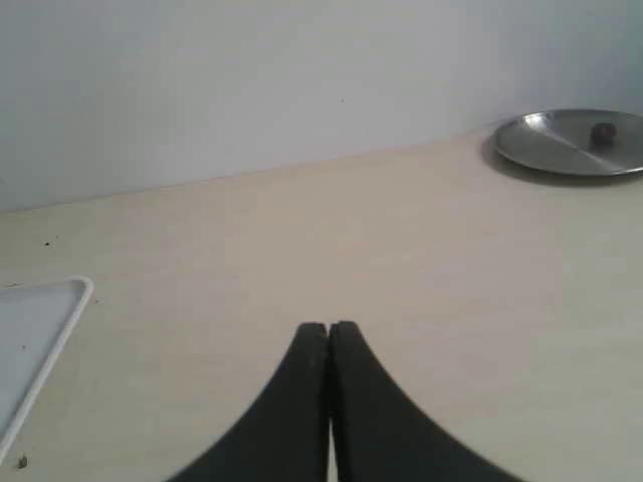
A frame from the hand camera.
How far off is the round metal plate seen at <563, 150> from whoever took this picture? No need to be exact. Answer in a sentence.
It's roughly 610 mm from the lens.

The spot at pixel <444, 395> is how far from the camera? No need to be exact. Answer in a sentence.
Its depth is about 327 mm.

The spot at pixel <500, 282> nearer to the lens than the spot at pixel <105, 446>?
no

